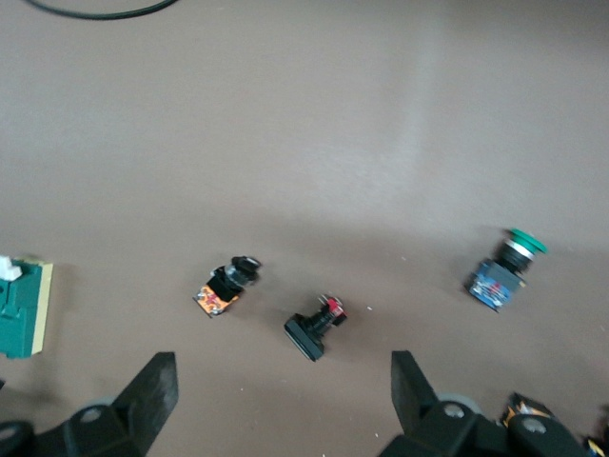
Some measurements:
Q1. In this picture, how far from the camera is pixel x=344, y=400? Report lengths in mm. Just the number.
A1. 415

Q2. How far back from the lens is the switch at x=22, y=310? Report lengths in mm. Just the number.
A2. 450

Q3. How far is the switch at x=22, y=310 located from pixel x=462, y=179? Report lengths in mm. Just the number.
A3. 539

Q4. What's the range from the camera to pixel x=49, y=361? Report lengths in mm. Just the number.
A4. 484

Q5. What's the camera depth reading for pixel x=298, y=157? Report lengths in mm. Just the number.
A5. 409

